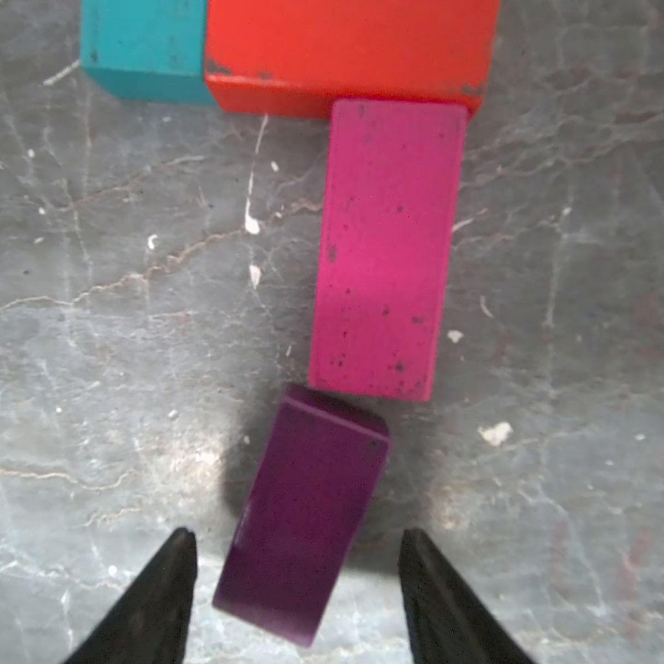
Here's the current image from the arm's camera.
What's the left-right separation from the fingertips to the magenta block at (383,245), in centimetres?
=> Maybe 1.7 centimetres right.
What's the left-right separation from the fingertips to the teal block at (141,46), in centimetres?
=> Maybe 3.6 centimetres left.
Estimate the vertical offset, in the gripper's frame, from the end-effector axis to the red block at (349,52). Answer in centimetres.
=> It's 10.2 centimetres up in the gripper's frame.
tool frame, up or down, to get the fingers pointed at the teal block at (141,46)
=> Go up.
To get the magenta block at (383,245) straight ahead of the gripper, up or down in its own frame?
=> It's up in the gripper's frame.
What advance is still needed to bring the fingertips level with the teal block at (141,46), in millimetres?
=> 35 millimetres ahead.
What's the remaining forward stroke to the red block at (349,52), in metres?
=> Close to 0.029 metres.
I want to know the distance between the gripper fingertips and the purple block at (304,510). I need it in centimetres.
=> Close to 0.9 centimetres.
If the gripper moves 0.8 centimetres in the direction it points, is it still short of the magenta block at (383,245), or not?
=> yes
